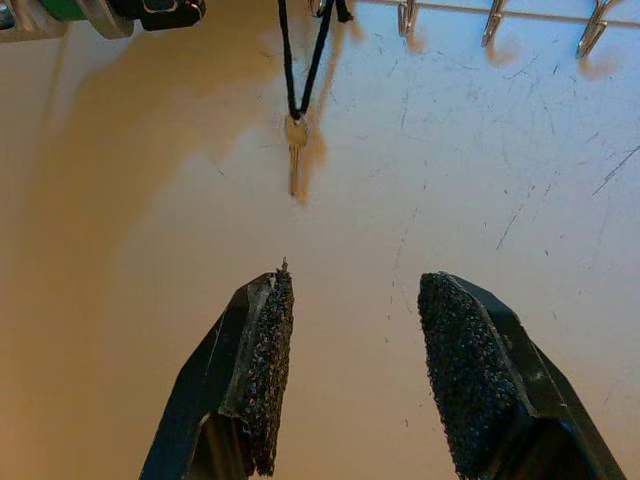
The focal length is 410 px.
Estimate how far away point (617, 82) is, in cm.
17.8
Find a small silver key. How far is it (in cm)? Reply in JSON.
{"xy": [296, 127], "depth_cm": 24.2}
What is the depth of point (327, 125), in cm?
23.5
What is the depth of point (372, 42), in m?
0.213
